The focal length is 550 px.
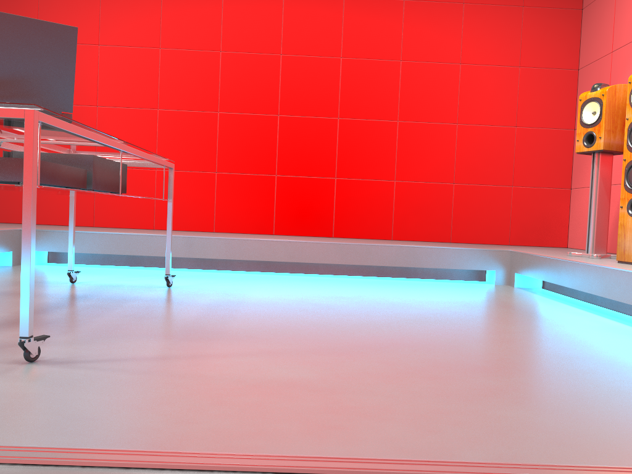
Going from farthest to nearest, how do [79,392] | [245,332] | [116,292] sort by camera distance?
[116,292]
[245,332]
[79,392]

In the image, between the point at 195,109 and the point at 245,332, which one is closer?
the point at 245,332

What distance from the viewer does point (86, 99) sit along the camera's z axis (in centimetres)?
452

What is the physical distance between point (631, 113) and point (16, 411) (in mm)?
3030

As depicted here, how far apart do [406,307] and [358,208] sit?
201 cm

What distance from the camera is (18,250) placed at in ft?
12.3

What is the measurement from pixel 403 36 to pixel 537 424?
396cm

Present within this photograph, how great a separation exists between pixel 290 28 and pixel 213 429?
4.04 meters

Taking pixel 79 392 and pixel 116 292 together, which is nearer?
pixel 79 392

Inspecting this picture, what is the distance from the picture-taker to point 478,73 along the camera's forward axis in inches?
180

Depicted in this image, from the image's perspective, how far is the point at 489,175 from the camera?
4.62 metres

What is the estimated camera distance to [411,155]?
4596 mm

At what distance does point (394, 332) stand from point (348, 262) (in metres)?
1.75

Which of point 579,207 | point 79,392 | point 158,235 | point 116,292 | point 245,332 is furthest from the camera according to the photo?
point 579,207

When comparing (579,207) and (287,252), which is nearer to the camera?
(287,252)

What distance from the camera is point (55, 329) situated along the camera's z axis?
1876mm

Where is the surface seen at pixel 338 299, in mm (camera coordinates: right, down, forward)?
(118, 325, 2866)

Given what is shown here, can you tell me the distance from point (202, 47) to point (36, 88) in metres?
3.06

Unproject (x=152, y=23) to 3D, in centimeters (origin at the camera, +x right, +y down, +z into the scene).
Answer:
(-135, -176, 451)

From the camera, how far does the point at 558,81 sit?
4597 mm

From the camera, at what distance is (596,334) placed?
7.32 ft

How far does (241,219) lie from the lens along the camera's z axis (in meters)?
4.59

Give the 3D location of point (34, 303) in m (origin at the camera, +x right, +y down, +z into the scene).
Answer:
(-1.21, 0.29, 2.35)
